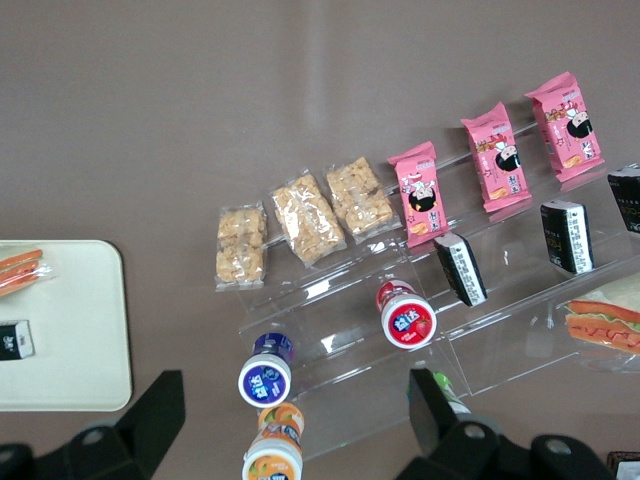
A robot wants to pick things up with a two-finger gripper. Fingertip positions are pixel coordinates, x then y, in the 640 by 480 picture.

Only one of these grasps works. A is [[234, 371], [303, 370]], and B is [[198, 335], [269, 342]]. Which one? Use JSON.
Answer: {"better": "A", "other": "finger_hits_object"}

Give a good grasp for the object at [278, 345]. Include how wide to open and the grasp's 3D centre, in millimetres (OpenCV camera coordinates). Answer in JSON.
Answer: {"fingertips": [[236, 360], [300, 380]], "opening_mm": 76, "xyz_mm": [-63, 147, 435]}

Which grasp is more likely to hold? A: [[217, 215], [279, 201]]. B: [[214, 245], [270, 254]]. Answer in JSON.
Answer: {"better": "B", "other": "slips"}

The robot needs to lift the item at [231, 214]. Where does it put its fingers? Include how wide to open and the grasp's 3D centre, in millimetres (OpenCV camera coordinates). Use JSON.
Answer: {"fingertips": [[212, 247], [272, 247]], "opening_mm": 84, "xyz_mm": [-114, 9, 534]}

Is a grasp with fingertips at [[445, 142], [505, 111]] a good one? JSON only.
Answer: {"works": false, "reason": "off_balance"}

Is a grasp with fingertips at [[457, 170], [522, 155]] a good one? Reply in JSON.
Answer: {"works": true}

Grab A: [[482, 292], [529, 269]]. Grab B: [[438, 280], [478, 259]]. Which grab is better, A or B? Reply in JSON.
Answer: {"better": "B", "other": "finger_hits_object"}

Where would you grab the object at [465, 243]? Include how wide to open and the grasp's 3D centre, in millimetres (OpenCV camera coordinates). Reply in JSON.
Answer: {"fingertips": [[435, 275], [478, 259]], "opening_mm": 52, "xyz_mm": [153, 31, 444]}

